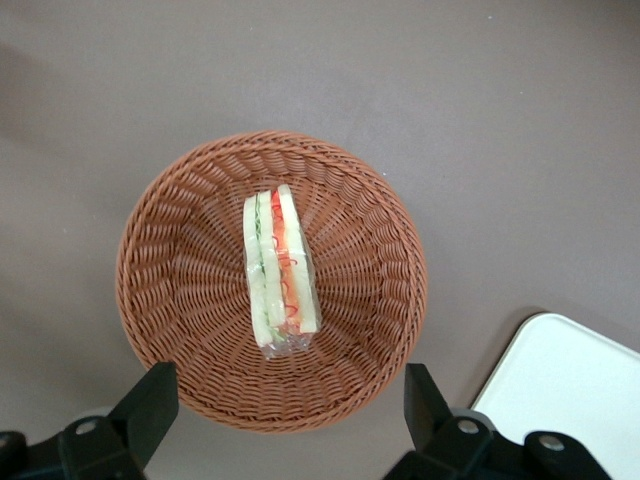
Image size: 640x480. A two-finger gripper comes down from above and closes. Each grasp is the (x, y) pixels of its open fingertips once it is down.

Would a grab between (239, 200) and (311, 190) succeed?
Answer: No

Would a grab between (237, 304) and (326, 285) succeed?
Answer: Yes

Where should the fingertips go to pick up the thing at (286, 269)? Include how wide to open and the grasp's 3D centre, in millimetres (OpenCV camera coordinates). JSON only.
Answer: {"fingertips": [[229, 293], [331, 280]], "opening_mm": 84, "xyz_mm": [-35, 34, 317]}

